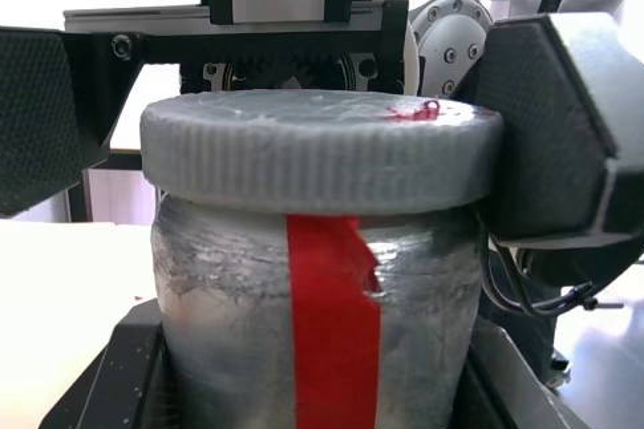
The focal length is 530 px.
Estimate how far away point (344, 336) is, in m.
0.060
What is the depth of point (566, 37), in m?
0.059
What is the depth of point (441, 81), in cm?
21.0
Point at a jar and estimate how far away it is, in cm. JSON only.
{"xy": [316, 396], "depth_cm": 6.3}
